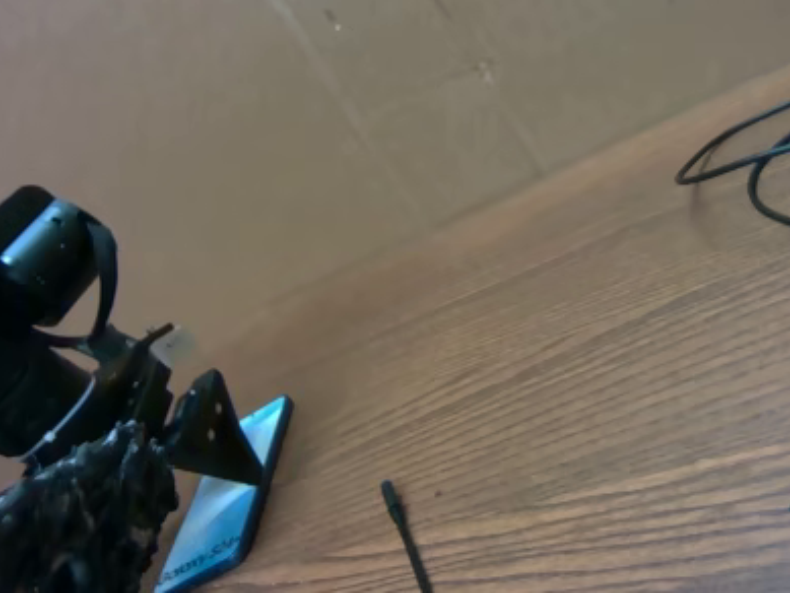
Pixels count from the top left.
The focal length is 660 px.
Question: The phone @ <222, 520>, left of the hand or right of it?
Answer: left

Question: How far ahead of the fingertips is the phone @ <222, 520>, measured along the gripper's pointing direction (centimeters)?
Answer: 25.3cm

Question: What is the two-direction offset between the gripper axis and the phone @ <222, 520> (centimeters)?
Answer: left 18.8cm and down 30.3cm

